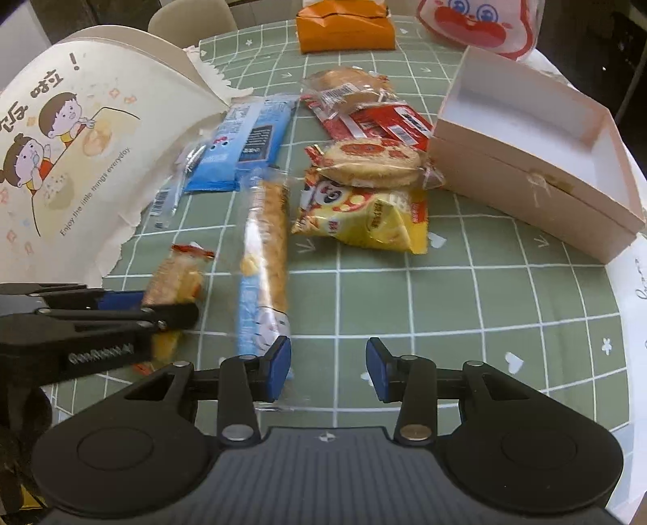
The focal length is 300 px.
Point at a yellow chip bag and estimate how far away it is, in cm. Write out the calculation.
Position in the image: (364, 217)
Opposite edges: (300, 200), (427, 225)
Size in pixels = √((427 - 300)² + (225 - 200)²) = 129 px
Physical size ≈ 9.4 cm
Depth = focal length · physical size / size in pixels = 300 · 9.4 / 129 = 21.9 cm
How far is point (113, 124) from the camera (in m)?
0.236
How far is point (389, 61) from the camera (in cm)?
35.1
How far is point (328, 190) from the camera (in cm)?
21.7
